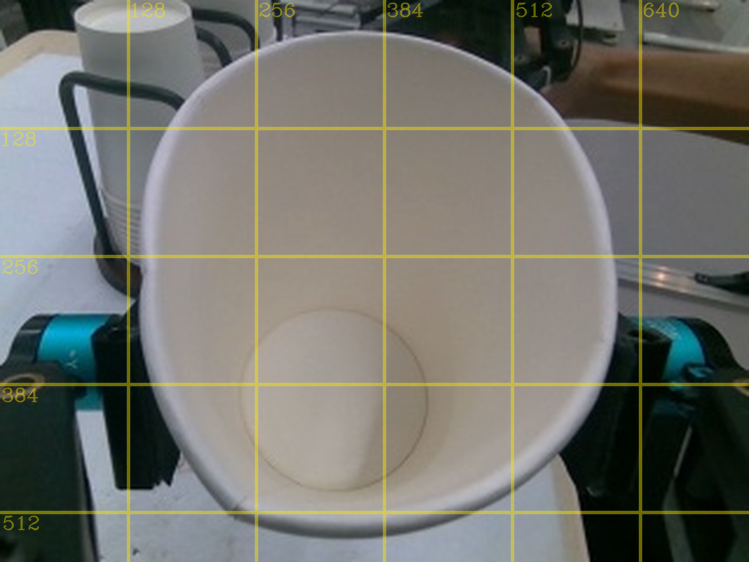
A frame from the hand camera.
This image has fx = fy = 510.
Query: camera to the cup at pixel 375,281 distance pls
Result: ~12.6 centimetres
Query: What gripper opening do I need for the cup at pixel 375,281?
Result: ~6.9 centimetres
